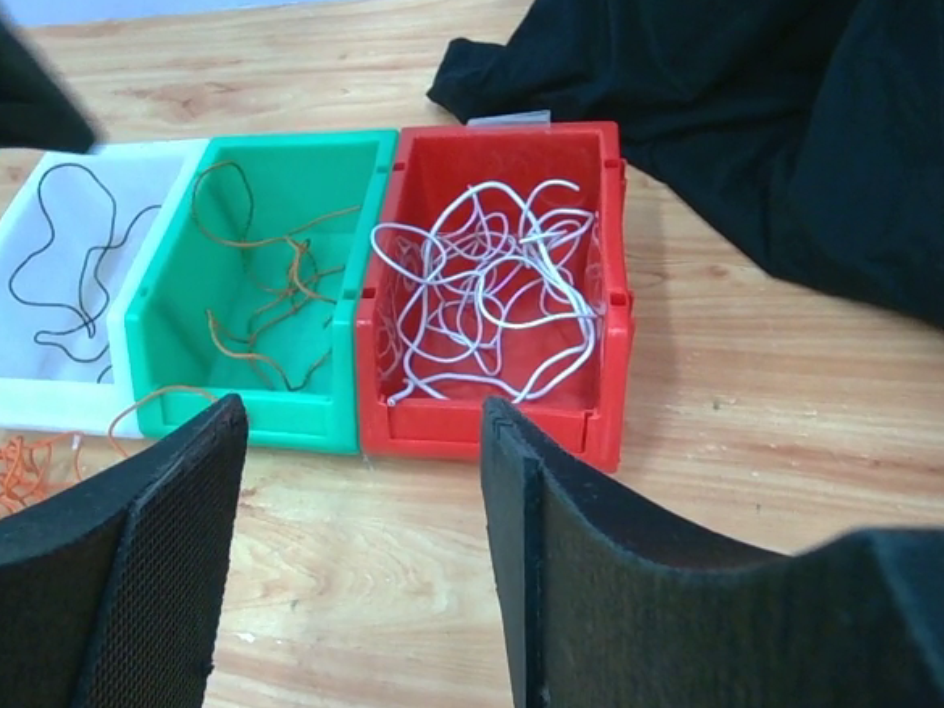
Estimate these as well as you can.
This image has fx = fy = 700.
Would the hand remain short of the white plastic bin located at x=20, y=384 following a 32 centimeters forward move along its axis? no
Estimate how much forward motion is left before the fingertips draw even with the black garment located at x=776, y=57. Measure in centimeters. approx. 30.4 centimeters
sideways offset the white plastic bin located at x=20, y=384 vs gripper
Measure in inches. left by 7.9 inches
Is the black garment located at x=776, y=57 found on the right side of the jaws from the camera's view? yes
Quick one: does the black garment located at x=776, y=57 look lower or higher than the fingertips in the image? higher
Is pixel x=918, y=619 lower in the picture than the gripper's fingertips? yes
